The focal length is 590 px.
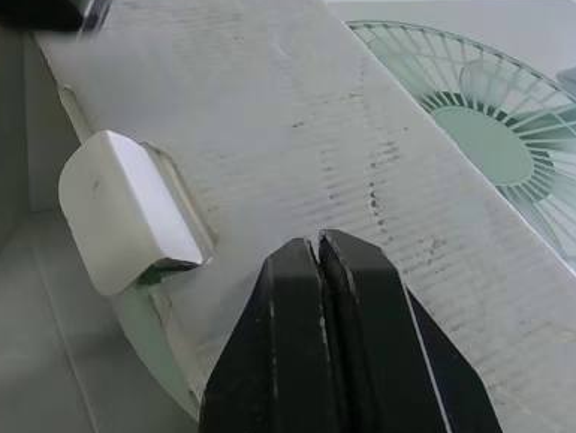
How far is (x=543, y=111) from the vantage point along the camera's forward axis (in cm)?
18.6

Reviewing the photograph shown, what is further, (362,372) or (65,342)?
(65,342)

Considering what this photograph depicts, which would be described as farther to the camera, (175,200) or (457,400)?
(175,200)

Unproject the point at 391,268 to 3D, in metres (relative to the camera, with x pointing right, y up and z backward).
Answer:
(0.014, -0.007, -0.084)

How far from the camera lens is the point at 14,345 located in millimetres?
170

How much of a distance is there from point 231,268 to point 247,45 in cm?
7.4

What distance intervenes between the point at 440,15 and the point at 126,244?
0.156m

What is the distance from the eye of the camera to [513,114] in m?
0.180

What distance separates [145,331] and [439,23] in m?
0.154

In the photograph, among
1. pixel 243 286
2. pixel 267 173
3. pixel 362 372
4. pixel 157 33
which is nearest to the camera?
pixel 362 372

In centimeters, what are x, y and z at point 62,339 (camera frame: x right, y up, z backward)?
(-6.9, -3.7, -17.6)

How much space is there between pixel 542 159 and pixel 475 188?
0.138 ft

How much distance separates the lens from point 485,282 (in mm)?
118

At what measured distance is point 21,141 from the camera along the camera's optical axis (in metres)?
0.168

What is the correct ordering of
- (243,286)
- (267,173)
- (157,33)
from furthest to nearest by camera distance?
1. (157,33)
2. (267,173)
3. (243,286)

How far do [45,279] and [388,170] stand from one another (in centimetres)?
11.8

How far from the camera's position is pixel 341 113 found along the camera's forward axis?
0.484ft

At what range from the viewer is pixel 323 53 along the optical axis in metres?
0.163

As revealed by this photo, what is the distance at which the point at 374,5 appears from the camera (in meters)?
0.202

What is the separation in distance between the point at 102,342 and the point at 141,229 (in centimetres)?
8.7

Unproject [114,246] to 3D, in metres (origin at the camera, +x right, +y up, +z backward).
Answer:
(-0.032, -0.005, -0.106)

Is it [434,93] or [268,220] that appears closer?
[268,220]

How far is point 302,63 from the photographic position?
15.8 centimetres
